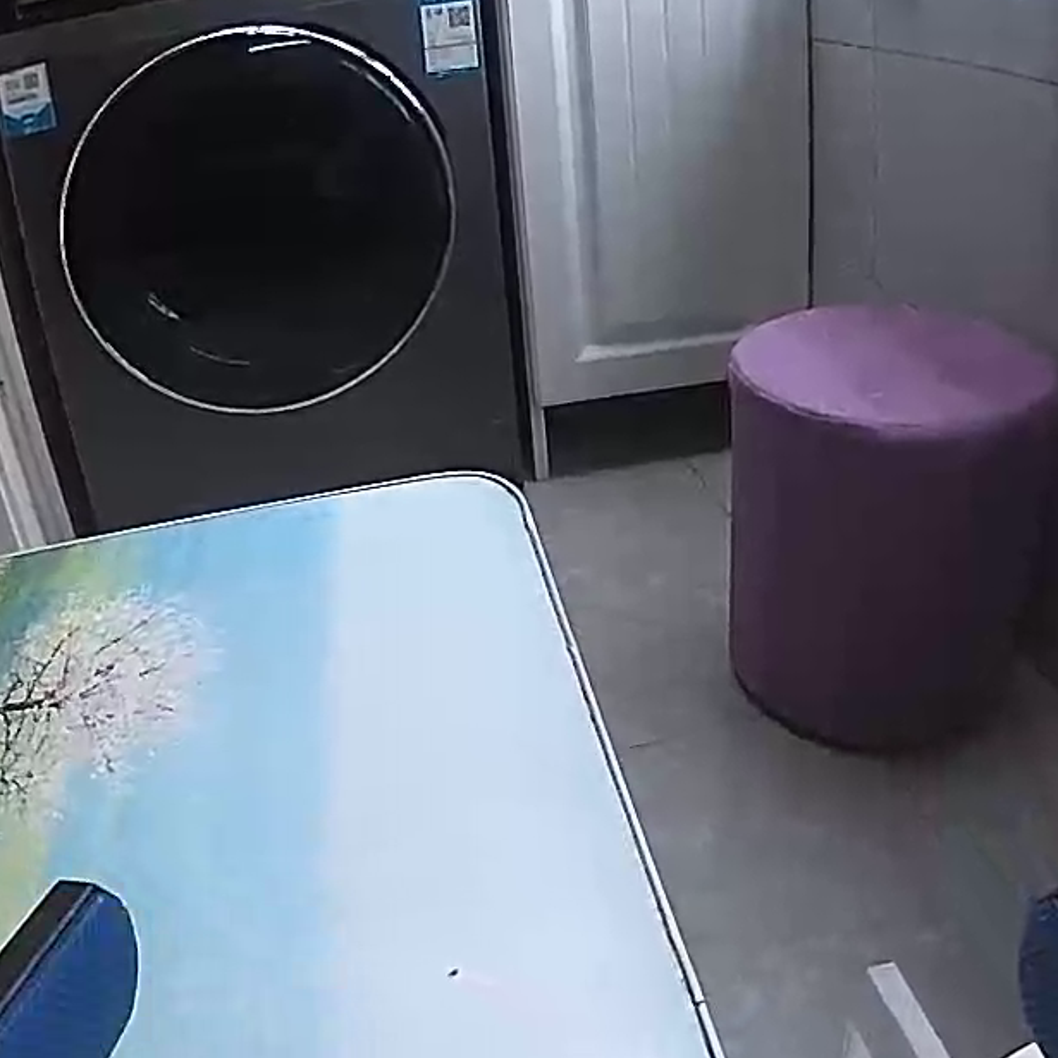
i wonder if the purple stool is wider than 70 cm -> No.
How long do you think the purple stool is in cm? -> Roughly 42.5 cm.
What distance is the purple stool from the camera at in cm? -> The purple stool sits about 80.9 cm away.
